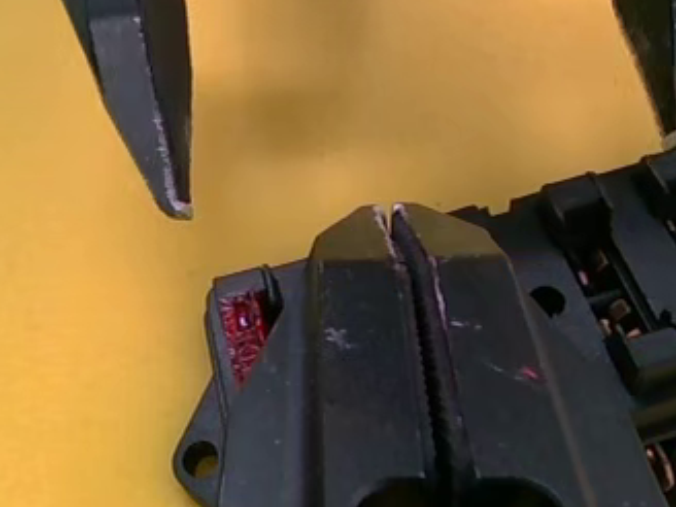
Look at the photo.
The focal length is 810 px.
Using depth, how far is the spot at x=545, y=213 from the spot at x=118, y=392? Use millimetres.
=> around 73 millimeters
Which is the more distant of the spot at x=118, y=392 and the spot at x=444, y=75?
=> the spot at x=444, y=75
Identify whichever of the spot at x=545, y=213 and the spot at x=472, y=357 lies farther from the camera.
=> the spot at x=545, y=213
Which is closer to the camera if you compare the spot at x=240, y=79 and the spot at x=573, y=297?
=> the spot at x=573, y=297
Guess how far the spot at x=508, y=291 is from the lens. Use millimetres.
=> around 76 millimeters
